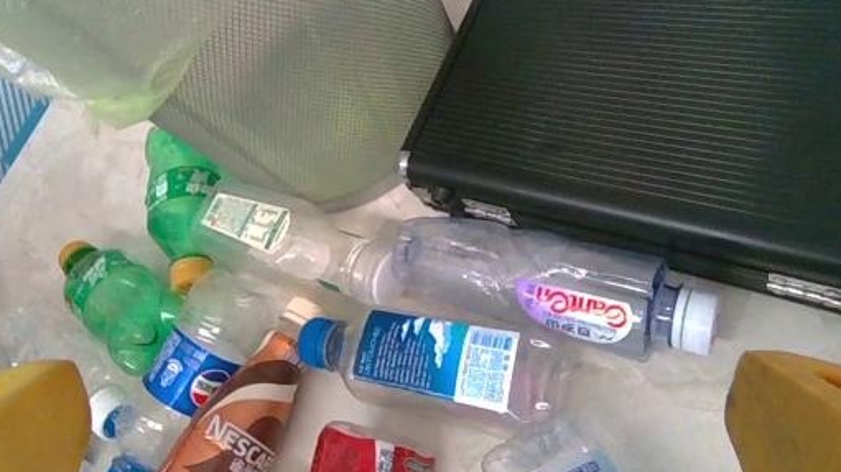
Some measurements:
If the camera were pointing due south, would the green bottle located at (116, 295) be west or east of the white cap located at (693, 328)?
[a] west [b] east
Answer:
[b] east
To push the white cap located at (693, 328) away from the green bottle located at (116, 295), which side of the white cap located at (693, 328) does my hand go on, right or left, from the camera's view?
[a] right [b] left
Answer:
[b] left
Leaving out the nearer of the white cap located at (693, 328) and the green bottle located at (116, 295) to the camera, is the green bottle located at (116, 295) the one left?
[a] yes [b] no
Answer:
[a] yes
